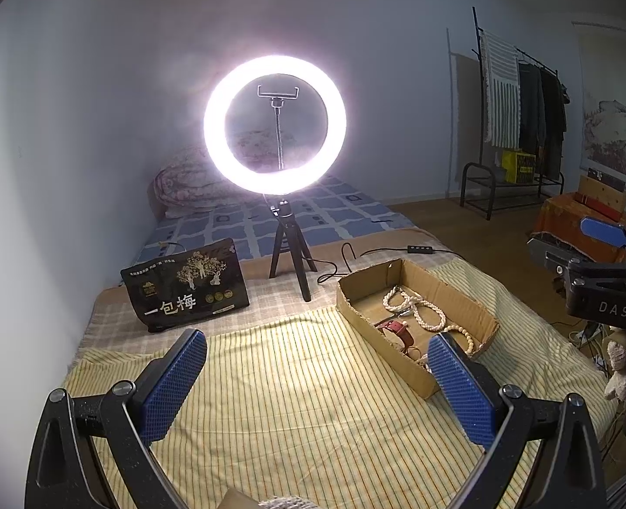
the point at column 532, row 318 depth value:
40 centimetres.
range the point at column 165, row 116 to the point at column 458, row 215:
215 centimetres.
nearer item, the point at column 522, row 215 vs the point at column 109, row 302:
The point at column 109, row 302.
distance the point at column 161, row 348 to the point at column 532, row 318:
73 centimetres.
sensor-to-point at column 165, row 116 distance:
132 centimetres.
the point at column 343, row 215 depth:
102 centimetres.
